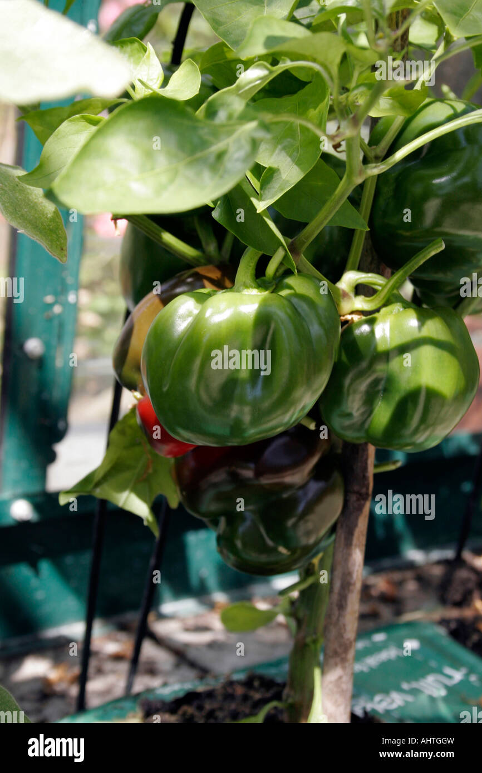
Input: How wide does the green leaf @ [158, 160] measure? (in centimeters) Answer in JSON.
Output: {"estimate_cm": 4.1}
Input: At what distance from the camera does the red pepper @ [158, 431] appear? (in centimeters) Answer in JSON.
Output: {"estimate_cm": 51.6}
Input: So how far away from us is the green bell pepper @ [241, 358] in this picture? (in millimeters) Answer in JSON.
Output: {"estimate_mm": 451}
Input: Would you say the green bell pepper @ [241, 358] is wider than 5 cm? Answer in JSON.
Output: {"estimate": true}
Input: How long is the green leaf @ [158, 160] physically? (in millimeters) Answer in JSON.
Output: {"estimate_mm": 76}
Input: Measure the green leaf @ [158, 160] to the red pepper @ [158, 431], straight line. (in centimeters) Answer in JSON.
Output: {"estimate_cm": 17.6}
